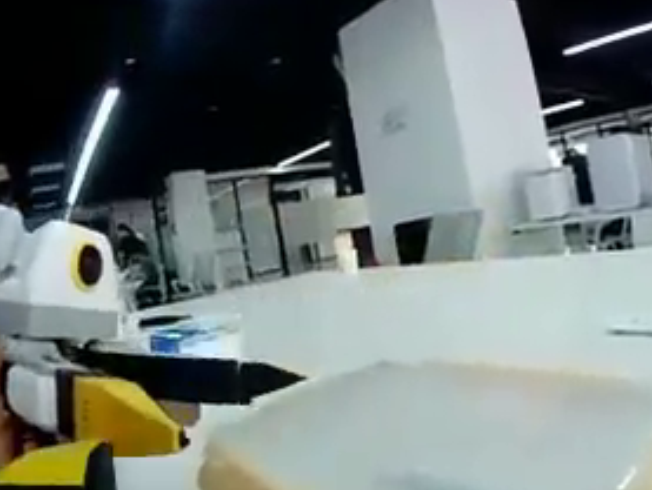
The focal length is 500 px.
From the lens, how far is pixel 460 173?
10.357ft

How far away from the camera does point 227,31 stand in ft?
12.929

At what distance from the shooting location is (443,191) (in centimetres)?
329.4

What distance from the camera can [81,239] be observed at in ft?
0.854

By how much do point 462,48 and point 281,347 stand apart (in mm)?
3074

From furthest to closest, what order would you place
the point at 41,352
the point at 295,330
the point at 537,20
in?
the point at 537,20
the point at 295,330
the point at 41,352

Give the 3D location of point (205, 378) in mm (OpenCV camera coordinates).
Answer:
(-73, 79, 285)

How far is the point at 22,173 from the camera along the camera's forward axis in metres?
5.790

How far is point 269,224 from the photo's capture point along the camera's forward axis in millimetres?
6175

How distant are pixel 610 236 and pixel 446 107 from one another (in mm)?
1529

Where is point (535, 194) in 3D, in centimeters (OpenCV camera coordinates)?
(128.7, -31.5, 287.2)

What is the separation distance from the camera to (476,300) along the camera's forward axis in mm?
858

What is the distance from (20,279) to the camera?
23.2 cm

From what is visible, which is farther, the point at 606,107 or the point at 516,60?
the point at 606,107

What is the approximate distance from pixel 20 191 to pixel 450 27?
570.7cm

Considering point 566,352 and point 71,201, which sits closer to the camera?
point 566,352

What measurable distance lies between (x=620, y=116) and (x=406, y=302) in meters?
5.790

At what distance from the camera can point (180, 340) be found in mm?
700

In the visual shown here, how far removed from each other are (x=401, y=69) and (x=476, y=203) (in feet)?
3.889

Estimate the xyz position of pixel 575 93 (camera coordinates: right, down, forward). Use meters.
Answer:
(2.945, -1.844, 5.233)

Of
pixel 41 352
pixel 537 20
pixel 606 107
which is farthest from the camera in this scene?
pixel 606 107

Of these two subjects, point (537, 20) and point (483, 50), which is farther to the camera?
point (537, 20)

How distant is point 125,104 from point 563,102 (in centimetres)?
498.9
